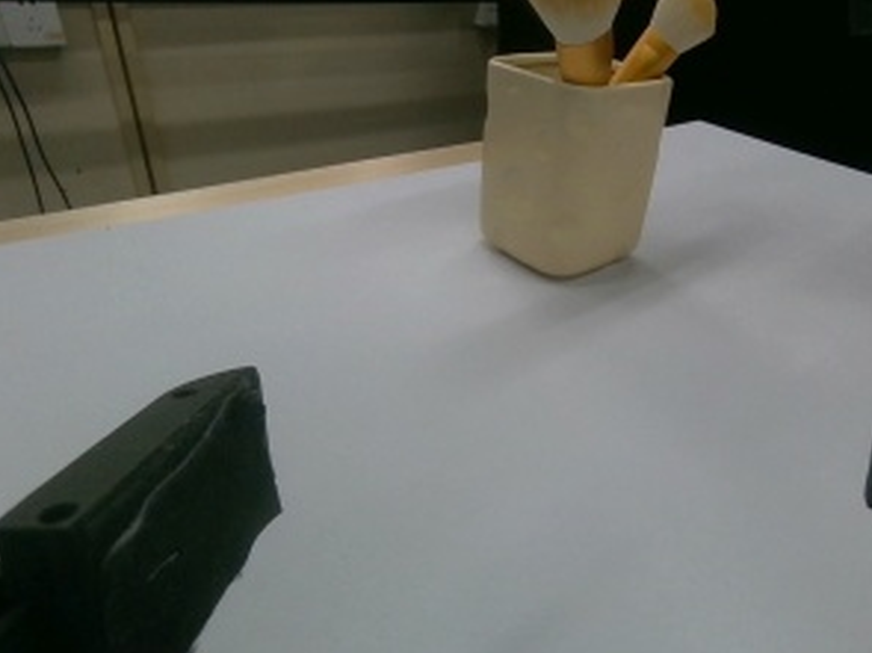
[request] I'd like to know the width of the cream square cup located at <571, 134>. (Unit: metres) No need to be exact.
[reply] 0.10 metres
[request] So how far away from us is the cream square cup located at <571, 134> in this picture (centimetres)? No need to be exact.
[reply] 32 centimetres
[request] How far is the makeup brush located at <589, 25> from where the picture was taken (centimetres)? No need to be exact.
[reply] 28 centimetres
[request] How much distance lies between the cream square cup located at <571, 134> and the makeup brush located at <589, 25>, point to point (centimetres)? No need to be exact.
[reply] 5 centimetres
